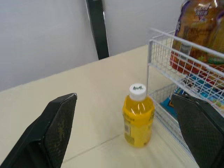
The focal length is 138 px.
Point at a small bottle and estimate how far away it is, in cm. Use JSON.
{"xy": [138, 119], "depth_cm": 24.2}
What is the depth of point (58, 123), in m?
0.07
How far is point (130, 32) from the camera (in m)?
0.81
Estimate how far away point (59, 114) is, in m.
0.07
